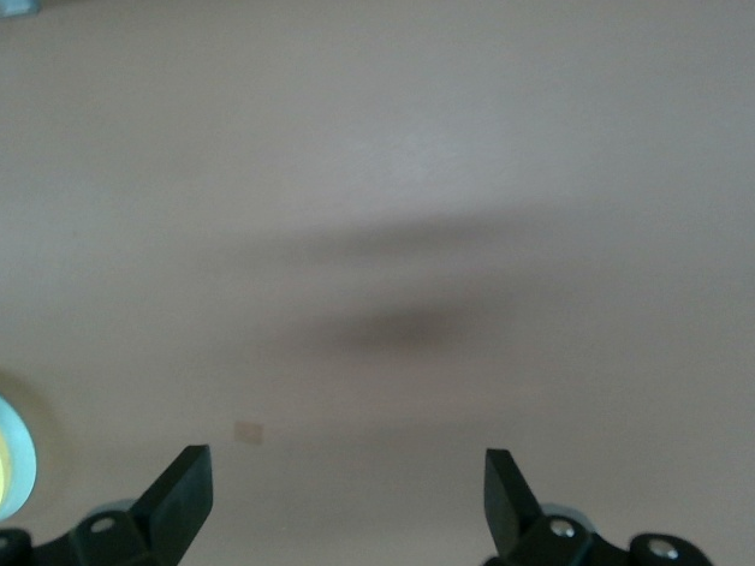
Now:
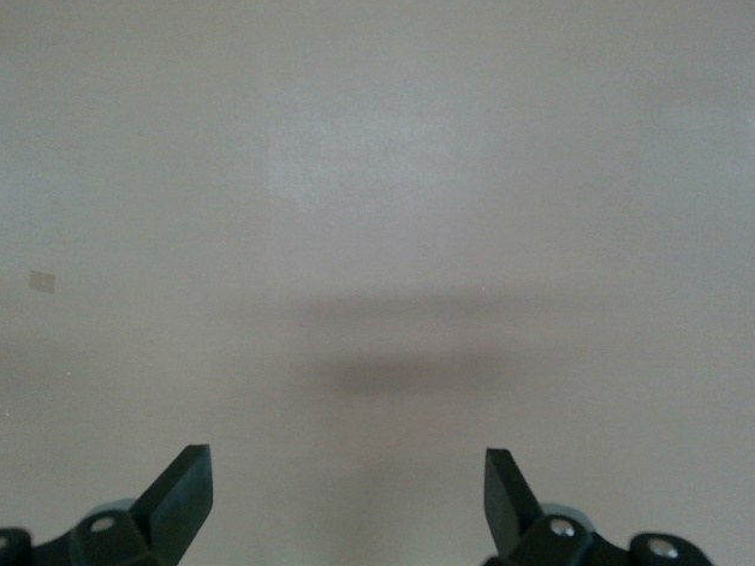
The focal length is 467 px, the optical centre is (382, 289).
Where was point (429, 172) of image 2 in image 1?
[723, 268]
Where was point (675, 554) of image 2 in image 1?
on the gripper
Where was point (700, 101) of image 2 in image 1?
out of view
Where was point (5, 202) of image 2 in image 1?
[202, 349]
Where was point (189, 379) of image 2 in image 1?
[425, 529]
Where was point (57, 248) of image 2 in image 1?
[263, 395]
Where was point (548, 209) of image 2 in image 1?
out of view
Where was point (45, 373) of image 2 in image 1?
[258, 531]
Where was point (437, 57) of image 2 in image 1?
[734, 122]
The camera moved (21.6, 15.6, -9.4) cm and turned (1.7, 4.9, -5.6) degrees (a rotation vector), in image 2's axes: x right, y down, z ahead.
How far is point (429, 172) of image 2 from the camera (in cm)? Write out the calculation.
In image 1: (723, 268)
Lens distortion: small
Corrected for the turn = (723, 268) rotated by (-1.7, -4.9, 5.6) degrees = (665, 312)
Disparity in x = 665 − 429 = 236 px
Pixels from centre = 665 − 382 = 283 px
Depth = (focal length × move right − pixels from centre × move ahead) / disparity = (467 × 21.6 − 283 × (-9.4)) / 236 = (10087.2 − (-2660.2)) / 236 = 12747.4 / 236 = 54.0 cm
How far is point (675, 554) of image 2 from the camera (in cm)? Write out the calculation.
In image 1: it moves with the camera, so can't triangulate
Estimated depth ≈ 9.2 cm
